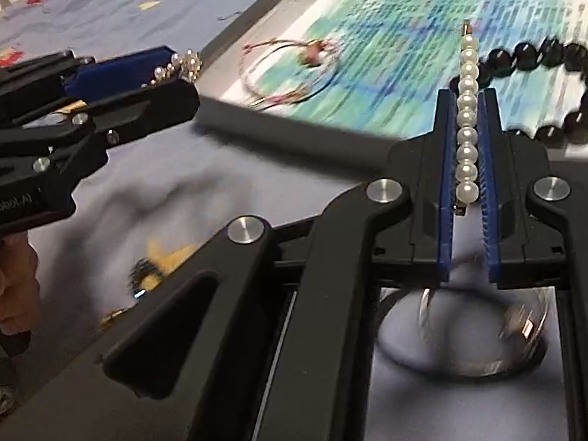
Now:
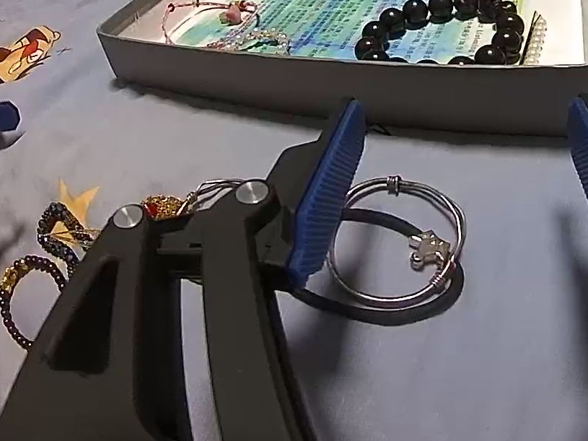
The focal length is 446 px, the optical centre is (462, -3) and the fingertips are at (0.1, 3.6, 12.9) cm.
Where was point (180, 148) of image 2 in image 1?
[268, 206]
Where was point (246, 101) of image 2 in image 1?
[331, 158]
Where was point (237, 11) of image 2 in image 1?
[316, 52]
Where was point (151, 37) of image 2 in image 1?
[229, 81]
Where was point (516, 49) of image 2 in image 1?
out of view
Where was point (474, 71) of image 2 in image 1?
[564, 162]
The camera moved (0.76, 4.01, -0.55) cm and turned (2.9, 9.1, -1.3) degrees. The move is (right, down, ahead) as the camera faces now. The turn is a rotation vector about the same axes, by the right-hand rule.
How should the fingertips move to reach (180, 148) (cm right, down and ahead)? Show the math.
Match in image 1: (268, 206)
Lens distortion: too large to triangulate
Depth: about 17.0 cm
Right of the camera: about -13.3 cm
Down from the camera: about 7.1 cm
From the fingertips = (right, down, depth) - fingertips = (-13.3, 7.1, 17.0) - (0.1, 3.6, 12.9) = (-13.4, 3.5, 4.1) cm
Would closing now pinch that exact spot? no
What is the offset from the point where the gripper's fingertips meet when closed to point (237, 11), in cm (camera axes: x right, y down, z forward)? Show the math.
Match in image 1: (316, 52)
Lens distortion: large, but it has little effect on this depth
Without the rotation = (316, 52) rotated by (-2.9, -9.1, 1.3) degrees = (229, 75)
Parallax in y = 75 - 11 = 64 px
Pixels from centre = 75 - (-3) = 78 px
Depth = (focal length * move down - pixels from centre * move ahead) / parallax = (446 * 4.01 - 78 * (-0.55)) / 64 = (1788.46 - (-42.9)) / 64 = 1831.36 / 64 = 28.6 cm
Right of the camera: about -15.9 cm
Down from the camera: about 1.0 cm
From the fingertips = (right, down, depth) - fingertips = (-15.9, 1.0, 28.6) - (0.1, 3.6, 12.9) = (-16.0, -2.6, 15.7) cm
Would closing now pinch that exact spot? no
